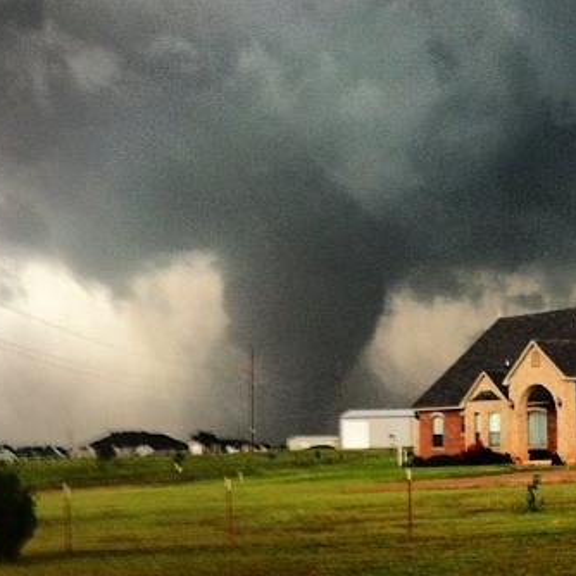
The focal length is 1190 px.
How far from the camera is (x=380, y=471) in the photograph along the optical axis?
57.4 m

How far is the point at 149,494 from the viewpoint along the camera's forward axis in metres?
48.2

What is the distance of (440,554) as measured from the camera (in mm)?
21429

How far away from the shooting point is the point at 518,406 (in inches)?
2225

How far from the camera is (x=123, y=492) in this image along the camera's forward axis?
5148cm

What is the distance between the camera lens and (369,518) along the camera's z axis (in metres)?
30.3

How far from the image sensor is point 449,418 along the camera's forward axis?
61.8 m

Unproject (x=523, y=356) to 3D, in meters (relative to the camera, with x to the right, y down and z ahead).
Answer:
(11.06, 3.21, 55.50)

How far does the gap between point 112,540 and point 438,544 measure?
28.6ft

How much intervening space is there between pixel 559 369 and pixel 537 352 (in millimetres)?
1738

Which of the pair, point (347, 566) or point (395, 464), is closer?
point (347, 566)

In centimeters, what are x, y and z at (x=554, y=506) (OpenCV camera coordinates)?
(703, 576, 3101)

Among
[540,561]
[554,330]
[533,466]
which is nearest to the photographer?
[540,561]

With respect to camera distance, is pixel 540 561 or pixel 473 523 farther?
pixel 473 523

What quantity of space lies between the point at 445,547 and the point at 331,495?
60.5 ft

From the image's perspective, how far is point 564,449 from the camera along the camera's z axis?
5397 centimetres

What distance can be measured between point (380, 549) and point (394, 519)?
670cm

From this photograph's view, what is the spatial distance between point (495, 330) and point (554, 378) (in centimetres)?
1302

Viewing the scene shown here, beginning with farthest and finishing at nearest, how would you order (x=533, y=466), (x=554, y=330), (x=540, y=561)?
1. (x=554, y=330)
2. (x=533, y=466)
3. (x=540, y=561)

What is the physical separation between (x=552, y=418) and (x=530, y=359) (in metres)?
3.04

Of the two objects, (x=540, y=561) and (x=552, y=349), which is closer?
(x=540, y=561)

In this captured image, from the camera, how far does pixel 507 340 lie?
6472cm

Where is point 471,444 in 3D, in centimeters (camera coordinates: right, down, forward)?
(928, 789, 5959)
